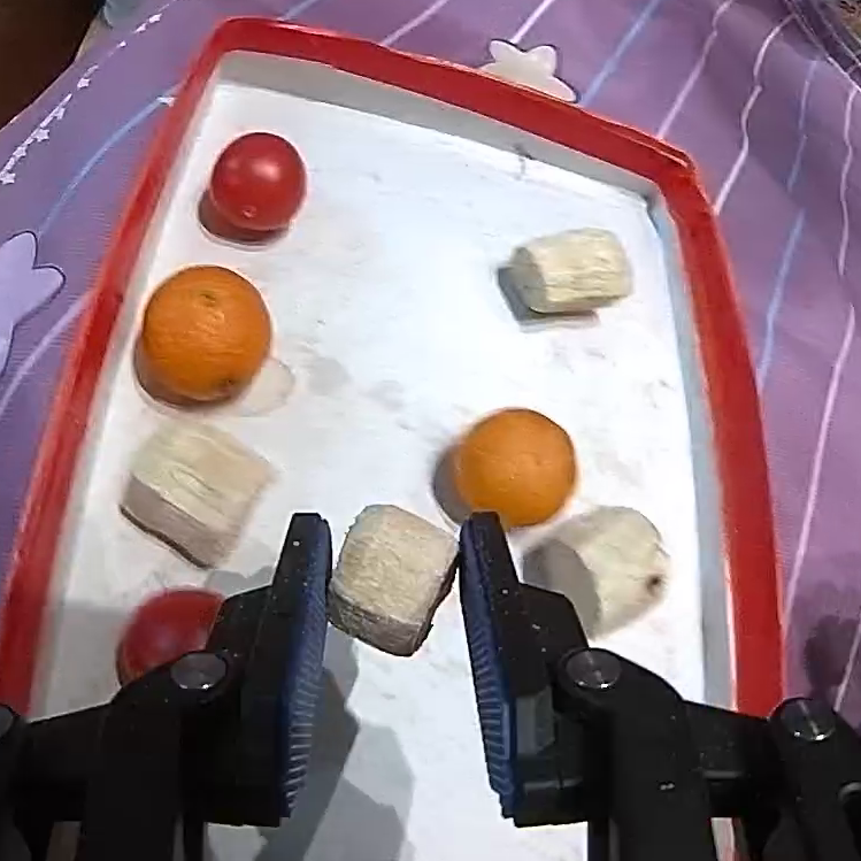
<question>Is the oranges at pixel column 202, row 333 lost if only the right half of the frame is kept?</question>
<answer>yes</answer>
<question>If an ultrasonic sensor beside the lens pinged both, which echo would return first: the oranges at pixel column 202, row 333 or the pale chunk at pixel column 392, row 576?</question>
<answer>the pale chunk</answer>
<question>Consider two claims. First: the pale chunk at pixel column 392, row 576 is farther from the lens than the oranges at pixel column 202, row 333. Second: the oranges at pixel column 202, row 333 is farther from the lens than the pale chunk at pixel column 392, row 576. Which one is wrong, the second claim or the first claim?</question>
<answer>the first claim</answer>
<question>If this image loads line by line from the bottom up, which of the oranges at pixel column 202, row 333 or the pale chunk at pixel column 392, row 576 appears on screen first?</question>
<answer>the pale chunk</answer>
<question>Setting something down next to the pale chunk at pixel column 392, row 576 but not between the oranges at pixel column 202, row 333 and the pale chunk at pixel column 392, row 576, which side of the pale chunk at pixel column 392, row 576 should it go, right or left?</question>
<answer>right</answer>
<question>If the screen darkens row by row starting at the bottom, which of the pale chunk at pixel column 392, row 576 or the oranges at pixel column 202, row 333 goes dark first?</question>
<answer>the pale chunk</answer>
